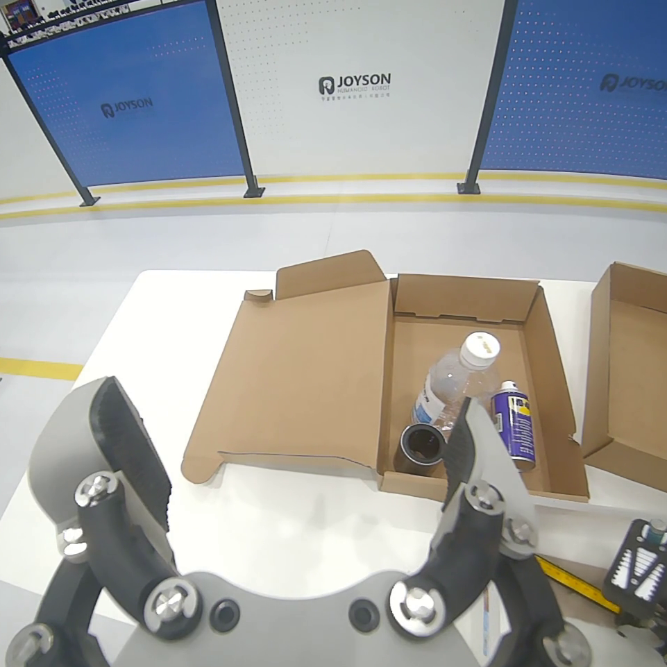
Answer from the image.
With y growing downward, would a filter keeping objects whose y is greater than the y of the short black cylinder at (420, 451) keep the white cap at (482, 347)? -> No
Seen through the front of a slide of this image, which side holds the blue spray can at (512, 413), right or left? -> Right
